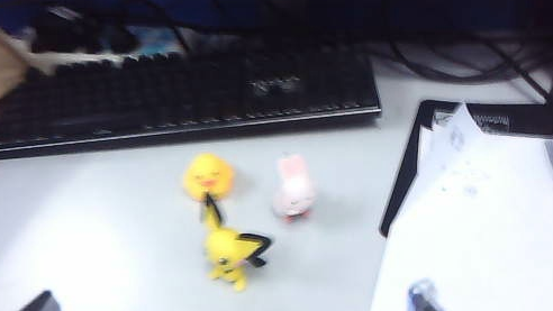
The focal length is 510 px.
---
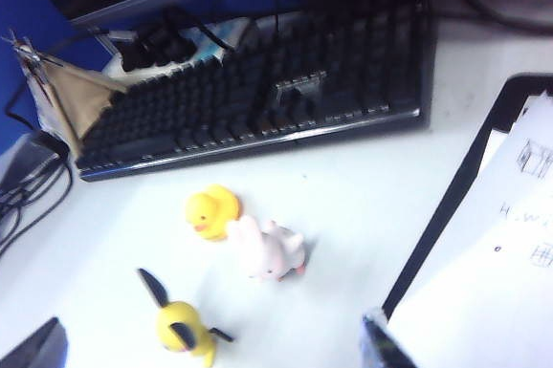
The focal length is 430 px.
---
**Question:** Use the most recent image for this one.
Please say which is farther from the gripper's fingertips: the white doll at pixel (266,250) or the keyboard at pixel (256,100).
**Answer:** keyboard

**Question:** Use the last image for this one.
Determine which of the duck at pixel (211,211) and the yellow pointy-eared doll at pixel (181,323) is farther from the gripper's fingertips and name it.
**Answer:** duck

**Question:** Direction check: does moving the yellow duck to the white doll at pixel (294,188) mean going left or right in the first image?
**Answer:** right

